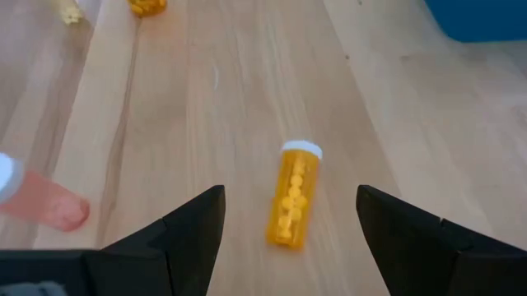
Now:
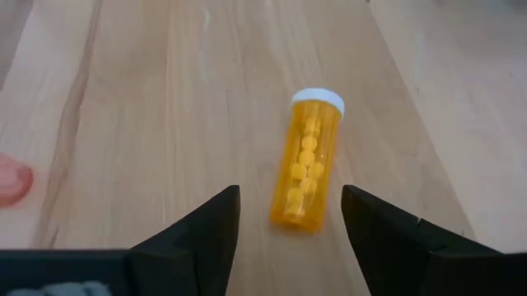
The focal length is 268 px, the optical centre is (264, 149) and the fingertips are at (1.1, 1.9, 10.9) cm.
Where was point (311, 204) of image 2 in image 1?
[297, 228]
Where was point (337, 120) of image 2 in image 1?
[317, 163]
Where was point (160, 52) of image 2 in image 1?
[182, 104]
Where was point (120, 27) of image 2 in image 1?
[150, 81]
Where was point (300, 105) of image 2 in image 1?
[288, 153]
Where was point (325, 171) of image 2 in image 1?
[308, 202]
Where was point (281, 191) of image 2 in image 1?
[273, 219]
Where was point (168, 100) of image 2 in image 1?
[188, 145]
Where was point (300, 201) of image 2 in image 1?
[289, 226]
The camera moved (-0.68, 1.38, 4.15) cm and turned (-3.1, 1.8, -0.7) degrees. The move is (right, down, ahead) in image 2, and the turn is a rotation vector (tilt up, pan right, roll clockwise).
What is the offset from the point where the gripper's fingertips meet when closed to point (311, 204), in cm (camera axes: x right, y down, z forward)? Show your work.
Same point in image 1: (297, 228)
Lens distortion: small
Without the rotation = (297, 228) rotated by (3.1, -1.8, 0.7) degrees = (287, 213)
Parallax in x = 287 - 311 = -24 px
Pixels from centre = 287 - 264 = 23 px
Depth = (focal length * move right - pixels from centre * move ahead) / parallax = (268 * (-0.68) - 23 * 4.15) / (-24) = (-182.24 - 95.45) / (-24) = -277.69 / (-24) = 11.6 cm
Right of the camera = (x - centre x) * depth / focal length = (311 - 264) * 11.6 / 268 = 2.0 cm
Down from the camera = (y - centre y) * depth / focal length = (204 - 149) * 11.6 / 268 = 2.4 cm
Offset = (right, down, depth) - fingertips = (2.0, 2.4, 11.6) - (1.1, 1.9, 10.9) = (0.9, 0.5, 0.7) cm
Between the fingers? yes
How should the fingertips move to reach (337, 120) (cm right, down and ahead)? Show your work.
Same point in image 1: (317, 163)
Lens distortion: small
Without the rotation = (317, 163) rotated by (3.1, -1.8, 0.7) degrees = (308, 149)
Parallax in x = 308 - 337 = -29 px
Pixels from centre = 308 - 264 = 44 px
Depth = (focal length * move right - pixels from centre * move ahead) / parallax = (268 * (-0.68) - 44 * 4.15) / (-29) = (-182.24 - 182.6) / (-29) = -364.84 / (-29) = 12.6 cm
Right of the camera = (x - centre x) * depth / focal length = (337 - 264) * 12.6 / 268 = 3.4 cm
Down from the camera = (y - centre y) * depth / focal length = (120 - 149) * 12.6 / 268 = -1.4 cm
Offset = (right, down, depth) - fingertips = (3.4, -1.4, 12.6) - (1.1, 1.9, 10.9) = (2.3, -3.3, 1.7) cm
Between the fingers? no
